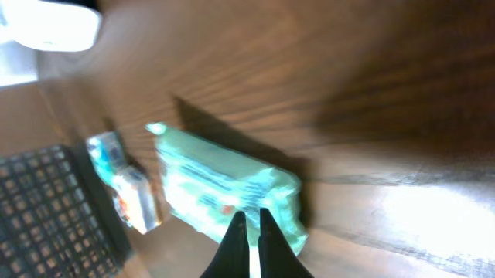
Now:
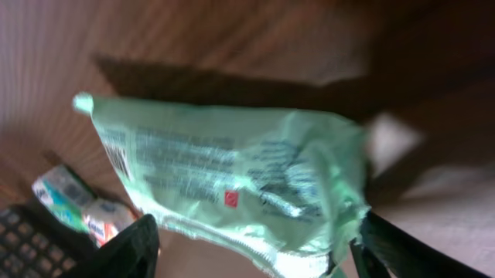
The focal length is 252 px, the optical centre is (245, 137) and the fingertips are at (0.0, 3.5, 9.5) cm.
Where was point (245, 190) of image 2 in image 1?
[234, 207]
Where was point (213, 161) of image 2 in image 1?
[220, 186]
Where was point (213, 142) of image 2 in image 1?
[223, 174]
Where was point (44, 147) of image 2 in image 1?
[106, 114]
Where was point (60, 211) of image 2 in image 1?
[102, 165]
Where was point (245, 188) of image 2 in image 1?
[235, 205]
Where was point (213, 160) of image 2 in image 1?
[221, 185]
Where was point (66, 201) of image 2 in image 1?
[108, 160]
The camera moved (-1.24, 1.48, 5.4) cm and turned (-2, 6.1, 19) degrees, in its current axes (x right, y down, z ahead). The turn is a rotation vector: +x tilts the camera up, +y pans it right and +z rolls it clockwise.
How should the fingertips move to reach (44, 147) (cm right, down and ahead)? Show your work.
Same point in image 1: (106, 114)
Lens distortion: small
With the camera's turn undone = (106, 114) rotated by (2, -6.1, -19) degrees = (68, 158)
Parallax in x = 68 - 44 = 24 px
Pixels from centre = 68 - 245 = -177 px
Depth = (focal length * move right - pixels from centre * move ahead) / parallax = (252 * (-1.24) - (-177) * 5.4) / 24 = (-312.48 - (-955.8)) / 24 = 643.32 / 24 = 26.8 cm
Right of the camera ~ -21.7 cm
Down from the camera ~ 1.0 cm
From the fingertips = (right, down, depth) - fingertips = (-21.7, 1.0, 26.8) - (0.0, 3.5, 9.5) = (-21.7, -2.5, 17.3) cm
Would closing now pinch that exact spot? no
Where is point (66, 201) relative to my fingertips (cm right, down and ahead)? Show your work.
Same point in image 1: (108, 160)
Lens distortion: small
With the camera's turn undone = (108, 160) rotated by (2, -6.1, -19) degrees = (87, 203)
Parallax in x = 87 - 66 = 21 px
Pixels from centre = 87 - 245 = -158 px
Depth = (focal length * move right - pixels from centre * move ahead) / parallax = (252 * (-1.24) - (-158) * 5.4) / 21 = (-312.48 - (-853.2)) / 21 = 540.72 / 21 = 25.7 cm
Right of the camera ~ -18.4 cm
Down from the camera ~ 6.7 cm
From the fingertips = (right, down, depth) - fingertips = (-18.4, 6.7, 25.7) - (0.0, 3.5, 9.5) = (-18.4, 3.2, 16.2) cm
Would closing now pinch that exact spot? no
